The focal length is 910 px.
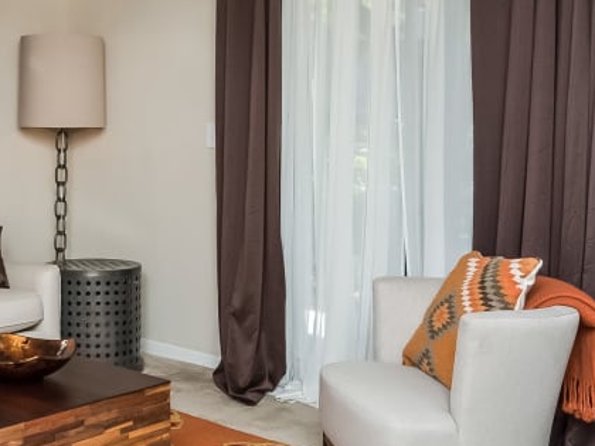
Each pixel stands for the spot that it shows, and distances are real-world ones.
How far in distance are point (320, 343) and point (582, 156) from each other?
1.48 metres

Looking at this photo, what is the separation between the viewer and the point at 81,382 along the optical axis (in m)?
2.84

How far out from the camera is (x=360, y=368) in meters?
3.13

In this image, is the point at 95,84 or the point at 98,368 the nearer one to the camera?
the point at 98,368

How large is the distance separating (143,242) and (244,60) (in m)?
1.23

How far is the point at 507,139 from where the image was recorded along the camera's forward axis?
3461 mm

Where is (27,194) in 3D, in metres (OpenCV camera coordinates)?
(-1.57, -0.16, 5.10)

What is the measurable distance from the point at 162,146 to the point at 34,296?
3.76 feet

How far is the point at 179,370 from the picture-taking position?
15.3 ft

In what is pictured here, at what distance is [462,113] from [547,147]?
47 centimetres

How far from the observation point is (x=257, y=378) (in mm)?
4238

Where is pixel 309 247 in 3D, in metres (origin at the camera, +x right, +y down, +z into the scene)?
(0.02, 0.11, 4.26)

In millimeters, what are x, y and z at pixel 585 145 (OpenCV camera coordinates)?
(900, -265, 3278)

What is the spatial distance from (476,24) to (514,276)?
3.46ft

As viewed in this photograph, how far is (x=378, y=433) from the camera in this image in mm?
2710

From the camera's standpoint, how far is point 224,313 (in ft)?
14.3

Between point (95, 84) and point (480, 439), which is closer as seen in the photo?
point (480, 439)

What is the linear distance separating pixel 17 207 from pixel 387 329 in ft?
8.44

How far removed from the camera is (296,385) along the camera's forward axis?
14.0ft

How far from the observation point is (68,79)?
464 centimetres

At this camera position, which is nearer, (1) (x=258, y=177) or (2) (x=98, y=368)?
(2) (x=98, y=368)
